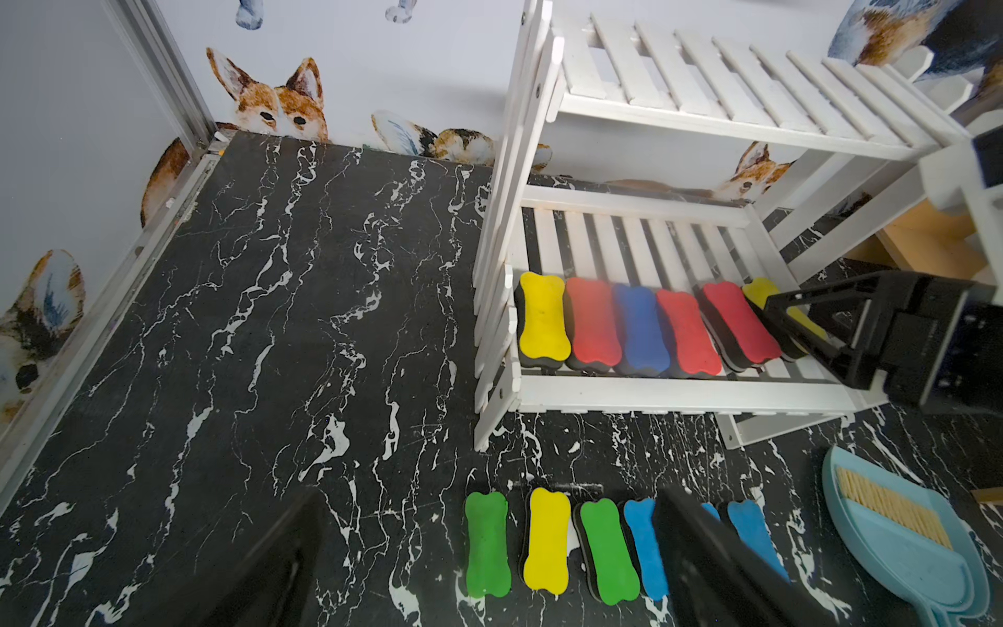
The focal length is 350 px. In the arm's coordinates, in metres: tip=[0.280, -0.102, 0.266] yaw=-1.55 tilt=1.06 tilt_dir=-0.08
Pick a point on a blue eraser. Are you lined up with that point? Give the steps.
Blue eraser: pixel (645, 360)
Spot straight below the gripper: (438, 539)
Error right in the image ≈ 0.132 m
Error up in the image ≈ 0.098 m
Image right, in the arm's axes = (cos(yaw), sin(yaw)) = (cos(-1.55), sin(-1.55)) = (0.021, -1.000)
Image up, in the arm's axes = (-sin(yaw), cos(yaw)) = (1.000, 0.021)
Move = error right × image right + error up × image up = 0.132 × (0.021, -1.000) + 0.098 × (1.000, 0.021) = (0.101, -0.130) m
Target = tip + move = (0.280, -0.102) + (0.101, -0.130) = (0.381, -0.232) m
Distance to move = √(0.101² + (-0.130)²) = 0.165 m
Lined up (within 0.02 m)? 0.165 ≥ 0.02, so no
